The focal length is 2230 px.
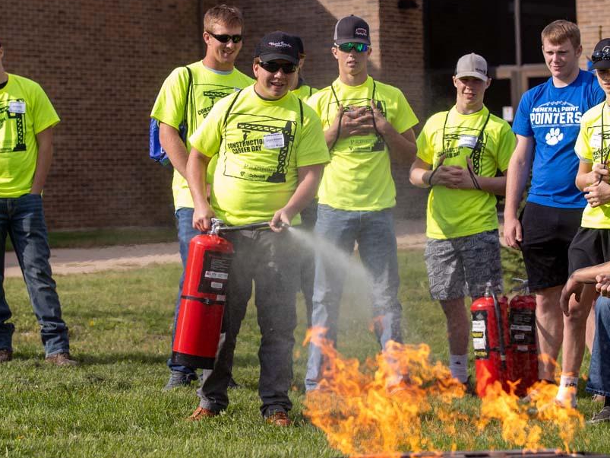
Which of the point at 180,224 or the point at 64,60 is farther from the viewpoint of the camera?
the point at 64,60

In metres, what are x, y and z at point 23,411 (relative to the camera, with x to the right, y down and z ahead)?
(-1.59, 1.03, 12.63)

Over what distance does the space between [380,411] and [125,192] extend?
32.1 meters

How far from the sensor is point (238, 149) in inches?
482

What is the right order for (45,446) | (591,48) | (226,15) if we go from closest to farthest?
(45,446), (226,15), (591,48)

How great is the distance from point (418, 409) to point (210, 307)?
1.29 meters

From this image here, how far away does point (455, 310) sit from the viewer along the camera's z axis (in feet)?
47.5

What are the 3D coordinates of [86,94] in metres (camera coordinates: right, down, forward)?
(-4.00, -2.45, 40.74)

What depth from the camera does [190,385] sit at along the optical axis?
46.8 feet

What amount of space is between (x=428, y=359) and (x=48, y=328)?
2981 mm

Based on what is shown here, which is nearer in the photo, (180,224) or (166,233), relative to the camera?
(180,224)

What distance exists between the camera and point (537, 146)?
1367cm

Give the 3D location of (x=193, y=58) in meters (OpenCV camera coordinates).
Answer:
(-2.15, -3.27, 42.98)

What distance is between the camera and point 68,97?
1587 inches

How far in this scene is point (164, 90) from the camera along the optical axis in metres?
14.0

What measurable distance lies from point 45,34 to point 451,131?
26.0m

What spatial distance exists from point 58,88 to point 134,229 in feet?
10.4

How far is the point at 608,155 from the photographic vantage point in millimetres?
12495

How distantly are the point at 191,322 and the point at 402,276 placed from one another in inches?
531

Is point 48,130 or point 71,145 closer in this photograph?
point 48,130

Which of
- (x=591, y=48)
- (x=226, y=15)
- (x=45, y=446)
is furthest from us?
(x=591, y=48)

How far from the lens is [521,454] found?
8.60 m

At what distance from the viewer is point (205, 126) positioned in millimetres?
12345
